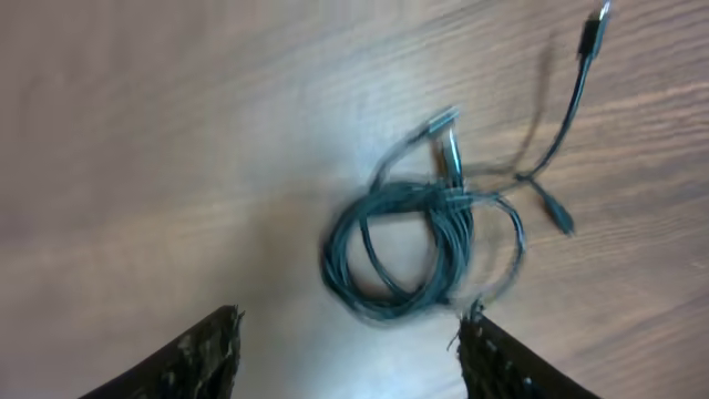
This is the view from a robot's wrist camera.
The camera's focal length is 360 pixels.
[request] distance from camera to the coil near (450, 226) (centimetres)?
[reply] Approximately 26.4 centimetres.
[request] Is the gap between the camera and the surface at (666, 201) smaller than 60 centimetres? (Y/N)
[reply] Y.
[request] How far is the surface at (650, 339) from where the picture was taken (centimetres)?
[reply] Approximately 28.7 centimetres.
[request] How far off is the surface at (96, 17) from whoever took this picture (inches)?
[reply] Approximately 9.6 inches.
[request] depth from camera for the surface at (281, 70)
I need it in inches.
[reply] Approximately 10.0 inches.
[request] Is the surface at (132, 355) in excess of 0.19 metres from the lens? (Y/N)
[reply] Y.
